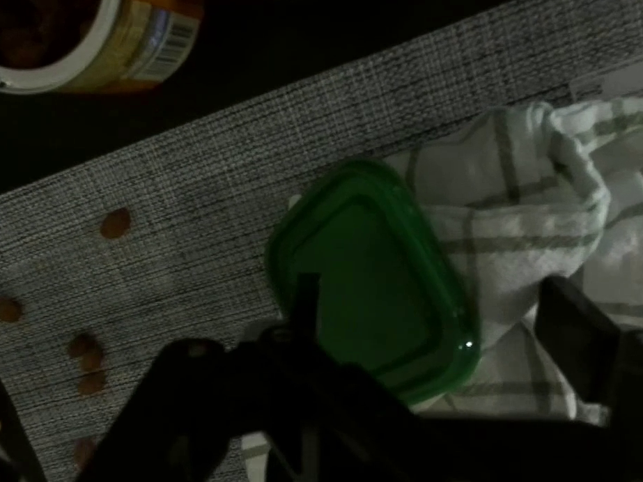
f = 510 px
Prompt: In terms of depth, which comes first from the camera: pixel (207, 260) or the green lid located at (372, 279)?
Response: green lid located at (372, 279)

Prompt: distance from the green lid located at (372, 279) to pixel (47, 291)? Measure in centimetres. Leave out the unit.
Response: 18.8

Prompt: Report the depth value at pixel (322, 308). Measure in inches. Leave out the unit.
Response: 7.8

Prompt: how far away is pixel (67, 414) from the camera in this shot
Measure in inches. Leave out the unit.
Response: 11.5

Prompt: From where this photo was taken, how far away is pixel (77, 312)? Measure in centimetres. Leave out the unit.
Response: 27.2

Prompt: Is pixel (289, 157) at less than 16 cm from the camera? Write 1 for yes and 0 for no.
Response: 0

